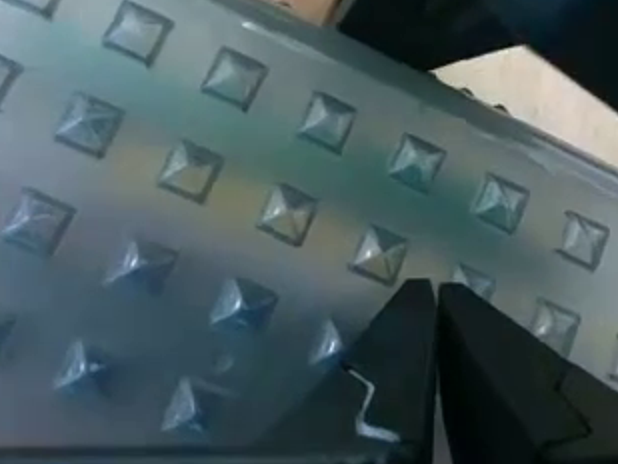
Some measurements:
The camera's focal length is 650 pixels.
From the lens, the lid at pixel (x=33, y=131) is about 11.6 cm away.
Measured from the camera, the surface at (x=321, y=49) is 12.2 cm away.
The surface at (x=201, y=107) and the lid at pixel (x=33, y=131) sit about 2.9 cm from each other.
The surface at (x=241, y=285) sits 11.6 cm from the camera.
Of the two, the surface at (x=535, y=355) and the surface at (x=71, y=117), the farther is the surface at (x=71, y=117).
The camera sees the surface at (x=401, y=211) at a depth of 12.0 cm.
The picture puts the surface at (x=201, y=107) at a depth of 11.9 cm.
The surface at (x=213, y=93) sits 11.9 cm from the camera.
